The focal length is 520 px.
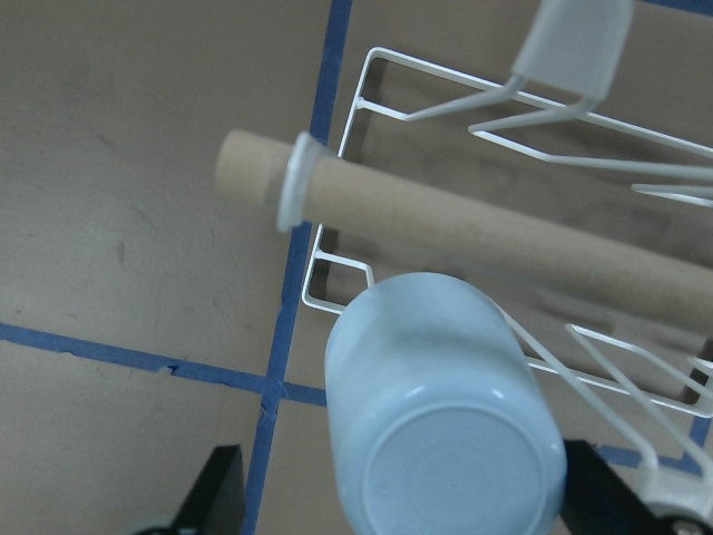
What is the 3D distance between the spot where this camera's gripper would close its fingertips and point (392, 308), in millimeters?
45

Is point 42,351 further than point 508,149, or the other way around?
point 42,351

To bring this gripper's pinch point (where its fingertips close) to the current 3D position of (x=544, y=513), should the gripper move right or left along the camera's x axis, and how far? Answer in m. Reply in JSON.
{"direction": "right", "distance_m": 0.033}

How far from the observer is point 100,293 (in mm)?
283

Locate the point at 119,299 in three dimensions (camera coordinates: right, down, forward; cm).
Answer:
(-13.1, 1.7, 28.3)

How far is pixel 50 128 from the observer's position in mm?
270

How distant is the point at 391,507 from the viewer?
125mm

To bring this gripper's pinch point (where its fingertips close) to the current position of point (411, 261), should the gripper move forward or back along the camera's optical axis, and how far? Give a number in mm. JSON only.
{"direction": "forward", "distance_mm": 115}

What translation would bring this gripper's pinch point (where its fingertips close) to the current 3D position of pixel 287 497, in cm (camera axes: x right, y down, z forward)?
(-5.3, 7.5, 13.9)

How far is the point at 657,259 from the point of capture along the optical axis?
0.101m

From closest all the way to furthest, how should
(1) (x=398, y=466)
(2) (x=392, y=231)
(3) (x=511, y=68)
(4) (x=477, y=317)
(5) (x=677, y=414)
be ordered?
1. (2) (x=392, y=231)
2. (1) (x=398, y=466)
3. (4) (x=477, y=317)
4. (3) (x=511, y=68)
5. (5) (x=677, y=414)

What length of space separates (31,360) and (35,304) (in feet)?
0.107

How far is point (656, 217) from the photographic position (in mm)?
270

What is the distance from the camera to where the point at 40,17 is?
0.262 m

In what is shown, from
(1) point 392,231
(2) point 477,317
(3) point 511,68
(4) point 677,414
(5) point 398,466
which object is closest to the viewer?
(1) point 392,231

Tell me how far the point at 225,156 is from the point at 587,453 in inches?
4.55

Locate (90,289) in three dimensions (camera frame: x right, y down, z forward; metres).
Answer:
(-0.146, 0.012, 0.283)

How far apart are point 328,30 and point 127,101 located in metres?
0.109

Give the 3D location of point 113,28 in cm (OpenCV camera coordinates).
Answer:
(-12.5, -12.1, 26.2)

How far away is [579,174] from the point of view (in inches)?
10.53

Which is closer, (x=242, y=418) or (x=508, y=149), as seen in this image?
(x=508, y=149)

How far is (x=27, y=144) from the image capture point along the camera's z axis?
0.892 feet

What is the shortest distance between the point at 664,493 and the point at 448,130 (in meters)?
0.188

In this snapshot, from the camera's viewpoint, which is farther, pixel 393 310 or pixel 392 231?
pixel 393 310

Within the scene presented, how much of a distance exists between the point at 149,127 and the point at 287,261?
9.9 cm

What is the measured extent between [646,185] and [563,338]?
3.55 inches

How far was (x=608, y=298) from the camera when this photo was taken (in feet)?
0.333
